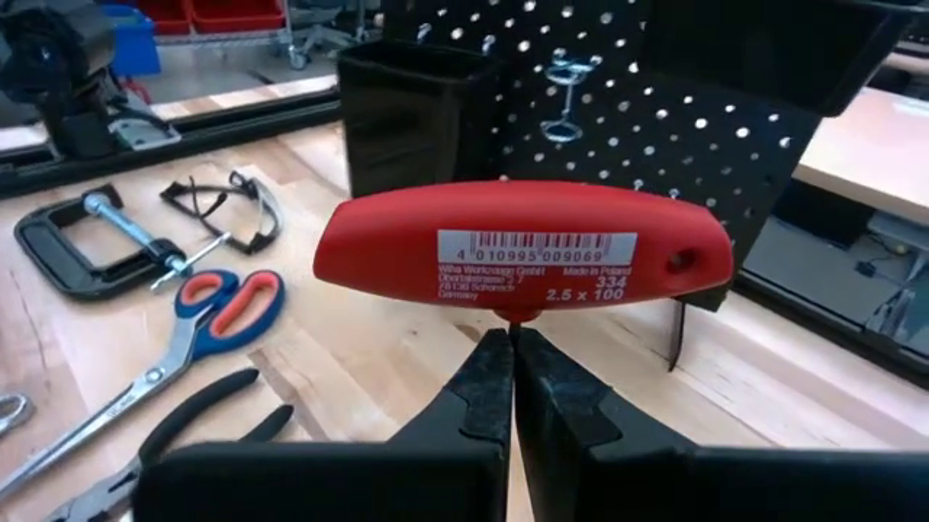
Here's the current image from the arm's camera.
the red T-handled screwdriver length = 7.7 cm.
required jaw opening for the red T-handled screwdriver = 2.7 cm.
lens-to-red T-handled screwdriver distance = 8.2 cm.
